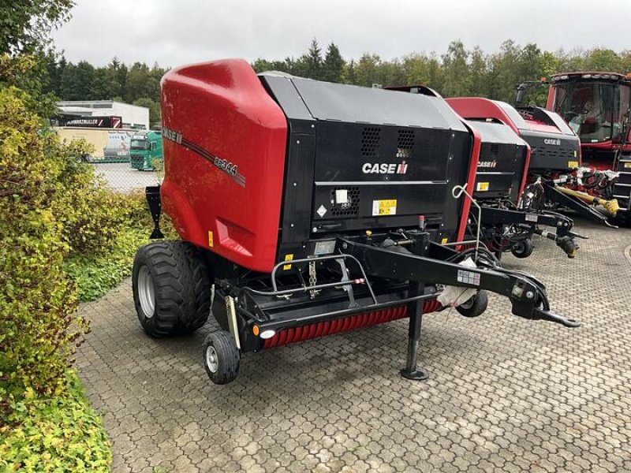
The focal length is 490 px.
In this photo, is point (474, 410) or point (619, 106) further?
point (619, 106)

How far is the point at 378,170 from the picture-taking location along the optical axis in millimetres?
3303

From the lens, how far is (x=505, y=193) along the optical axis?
240 inches

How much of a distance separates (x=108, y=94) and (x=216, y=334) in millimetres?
81667

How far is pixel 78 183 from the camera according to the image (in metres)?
5.66

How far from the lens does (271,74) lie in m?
3.07

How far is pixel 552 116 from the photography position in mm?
7969

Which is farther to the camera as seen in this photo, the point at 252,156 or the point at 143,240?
the point at 143,240

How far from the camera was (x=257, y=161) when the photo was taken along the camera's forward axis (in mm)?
2803

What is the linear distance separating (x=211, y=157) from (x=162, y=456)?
1.79 metres

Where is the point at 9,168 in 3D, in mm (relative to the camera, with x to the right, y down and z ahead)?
(-1437, -321, 2318)

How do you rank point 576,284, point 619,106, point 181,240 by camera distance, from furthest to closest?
1. point 619,106
2. point 576,284
3. point 181,240

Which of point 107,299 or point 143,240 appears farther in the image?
point 143,240

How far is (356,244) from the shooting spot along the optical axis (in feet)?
10.4

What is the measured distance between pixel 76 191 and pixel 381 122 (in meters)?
3.89

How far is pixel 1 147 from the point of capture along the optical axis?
7.93ft

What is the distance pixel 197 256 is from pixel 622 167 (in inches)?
367

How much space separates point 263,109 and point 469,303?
242 cm

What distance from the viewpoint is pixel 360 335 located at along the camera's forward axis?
4195 mm

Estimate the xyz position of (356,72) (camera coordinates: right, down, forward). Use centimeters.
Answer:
(547, -2213, 6638)

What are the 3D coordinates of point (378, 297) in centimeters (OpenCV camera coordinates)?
(43, 42, 335)

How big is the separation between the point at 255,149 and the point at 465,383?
2.14 meters

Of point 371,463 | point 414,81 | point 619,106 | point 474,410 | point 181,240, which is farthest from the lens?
point 414,81
